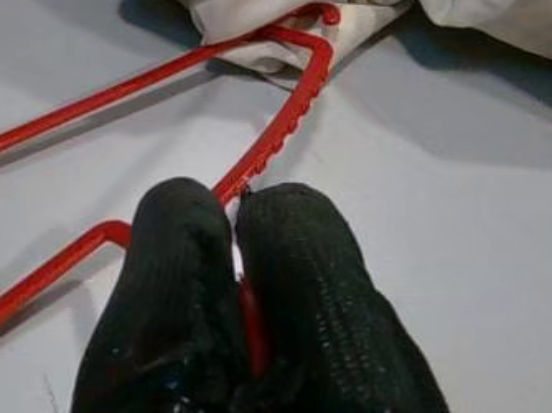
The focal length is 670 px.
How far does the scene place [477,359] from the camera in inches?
9.05

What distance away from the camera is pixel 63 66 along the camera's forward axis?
0.250 meters

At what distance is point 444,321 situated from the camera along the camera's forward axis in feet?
0.773

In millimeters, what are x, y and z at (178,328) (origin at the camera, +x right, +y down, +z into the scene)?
(-9, 12, 63)

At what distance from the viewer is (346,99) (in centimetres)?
29.5

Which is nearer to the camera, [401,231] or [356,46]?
[401,231]

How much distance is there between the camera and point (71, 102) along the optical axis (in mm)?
240

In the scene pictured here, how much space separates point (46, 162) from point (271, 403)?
0.175m

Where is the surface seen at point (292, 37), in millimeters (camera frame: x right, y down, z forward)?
(6, -65, 260)

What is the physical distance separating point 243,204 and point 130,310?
3.3 cm

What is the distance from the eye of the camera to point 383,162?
0.909ft

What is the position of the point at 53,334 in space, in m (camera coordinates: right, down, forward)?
(-0.062, 0.036, 0.184)

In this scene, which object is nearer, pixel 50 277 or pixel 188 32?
pixel 50 277

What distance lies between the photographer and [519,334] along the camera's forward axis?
24.3 cm

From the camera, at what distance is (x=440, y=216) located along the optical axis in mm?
268

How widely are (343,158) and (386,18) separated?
0.085m

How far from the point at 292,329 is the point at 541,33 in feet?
0.903

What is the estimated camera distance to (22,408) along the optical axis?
16.9 cm

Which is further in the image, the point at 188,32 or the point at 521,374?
the point at 188,32

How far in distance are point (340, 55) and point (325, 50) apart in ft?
0.115

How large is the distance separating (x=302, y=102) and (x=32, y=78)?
0.101 metres

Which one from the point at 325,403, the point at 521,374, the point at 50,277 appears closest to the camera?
the point at 325,403

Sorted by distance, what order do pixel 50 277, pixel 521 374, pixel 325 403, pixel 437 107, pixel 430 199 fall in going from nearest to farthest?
pixel 325 403 < pixel 50 277 < pixel 521 374 < pixel 430 199 < pixel 437 107
